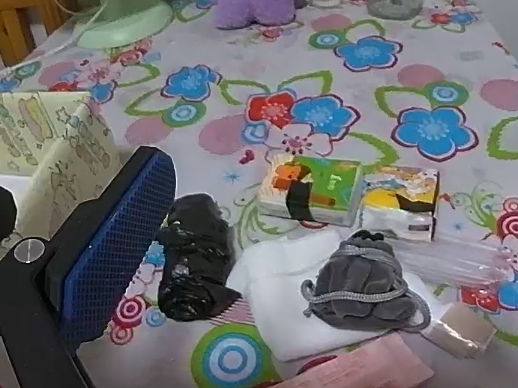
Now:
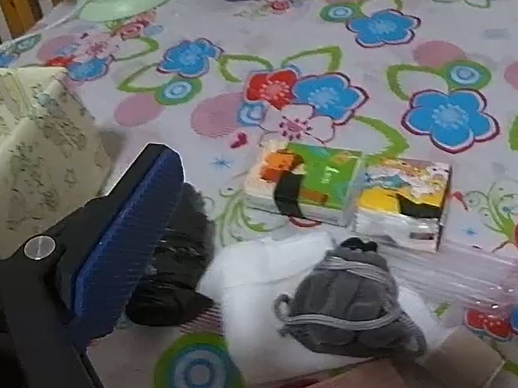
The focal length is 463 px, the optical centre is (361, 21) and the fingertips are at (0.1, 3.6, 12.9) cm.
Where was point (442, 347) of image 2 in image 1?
[443, 320]
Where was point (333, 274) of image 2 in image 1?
[349, 259]
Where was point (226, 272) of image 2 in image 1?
[250, 266]
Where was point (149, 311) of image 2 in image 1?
[184, 306]
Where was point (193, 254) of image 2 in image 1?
[219, 254]
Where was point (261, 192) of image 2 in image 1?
[275, 200]
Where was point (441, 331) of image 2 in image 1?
[440, 306]
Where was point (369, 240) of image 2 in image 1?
[375, 232]
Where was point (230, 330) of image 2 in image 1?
[259, 316]
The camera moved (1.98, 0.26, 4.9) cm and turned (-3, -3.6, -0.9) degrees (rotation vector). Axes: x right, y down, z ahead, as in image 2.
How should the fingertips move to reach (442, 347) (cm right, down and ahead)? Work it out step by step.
Same point in image 1: (443, 320)
Lens distortion: too large to triangulate
Depth ≈ 18.4 cm
Right of the camera ≈ 4.0 cm
Down from the camera ≈ 16.1 cm
From the fingertips = (right, down, depth) - fingertips = (4.0, 16.1, 18.4) - (0.1, 3.6, 12.9) = (3.9, 12.5, 5.5) cm
If I closed now, would that point be between the fingertips? no
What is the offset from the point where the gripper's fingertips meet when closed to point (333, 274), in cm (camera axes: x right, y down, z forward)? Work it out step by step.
Same point in image 1: (349, 259)
Lens distortion: large, but it has little effect on this depth
Without the rotation = (349, 259) rotated by (3, 3.6, 0.9) degrees = (375, 229)
Parallax in y = 229 - 274 = -45 px
Pixels from centre = 229 - 21 = 208 px
Depth = (focal length × move down - pixels from centre × move ahead) / parallax = (463 × 0.26 - 208 × 4.9) / (-45) = (120.38 - 1019.2) / (-45) = -898.82 / (-45) = 20.0 cm
Right of the camera ≈ -1.4 cm
Down from the camera ≈ 12.3 cm
From the fingertips = (right, down, depth) - fingertips = (-1.4, 12.3, 20.0) - (0.1, 3.6, 12.9) = (-1.5, 8.7, 7.1) cm
If I closed now, would that point be between the fingertips? no
